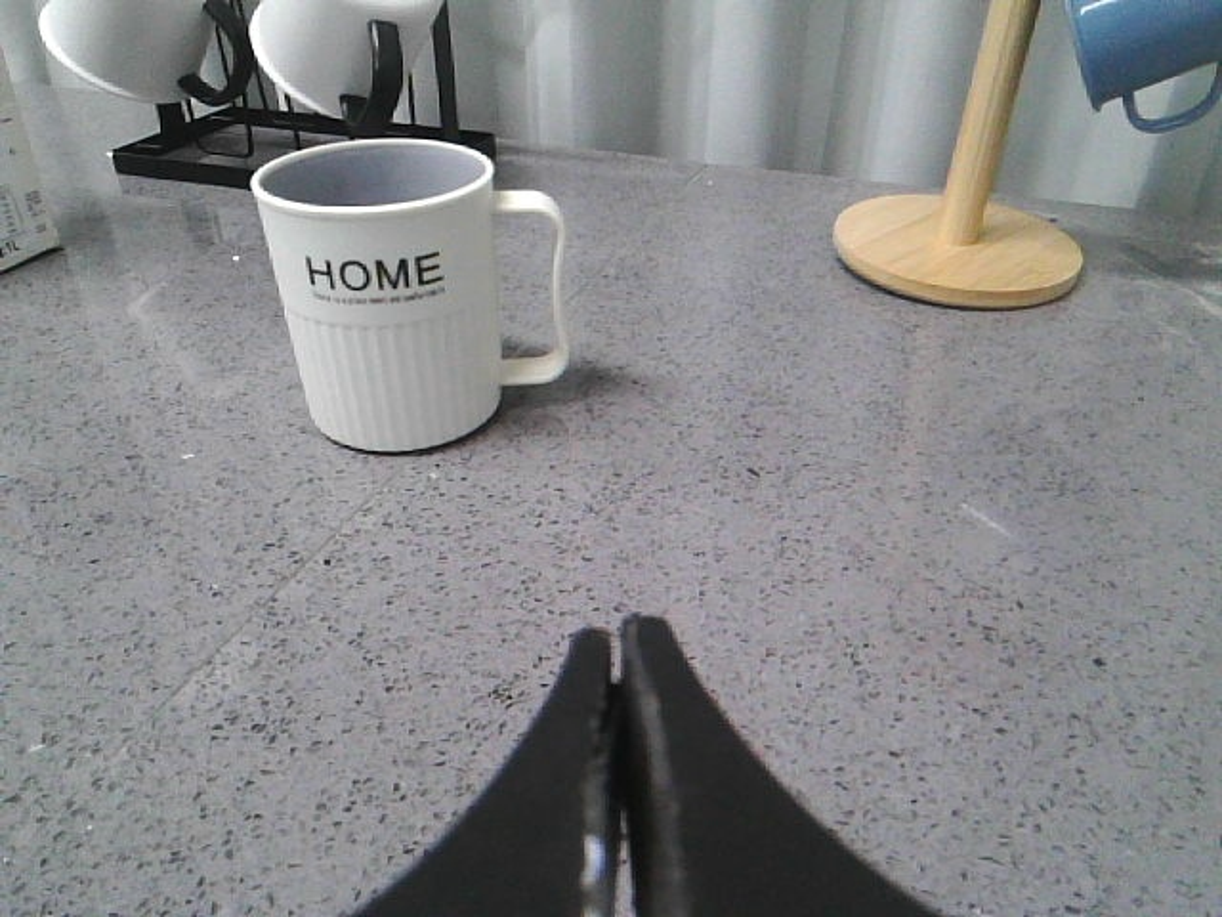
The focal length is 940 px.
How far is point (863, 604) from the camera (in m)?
0.292
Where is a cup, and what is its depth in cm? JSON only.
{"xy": [375, 224], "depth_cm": 29.9}
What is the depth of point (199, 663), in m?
0.268
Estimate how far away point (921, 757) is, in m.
0.244
